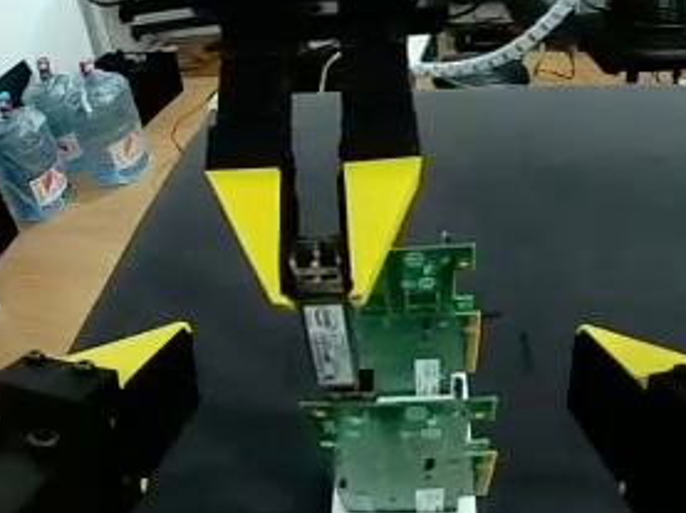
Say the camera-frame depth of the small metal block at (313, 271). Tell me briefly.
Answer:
Around 0.150m.
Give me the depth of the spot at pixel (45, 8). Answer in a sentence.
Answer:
It's about 2.070m away.
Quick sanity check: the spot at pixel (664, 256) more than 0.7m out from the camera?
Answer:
No
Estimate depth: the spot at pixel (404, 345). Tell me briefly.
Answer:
0.268m or so.
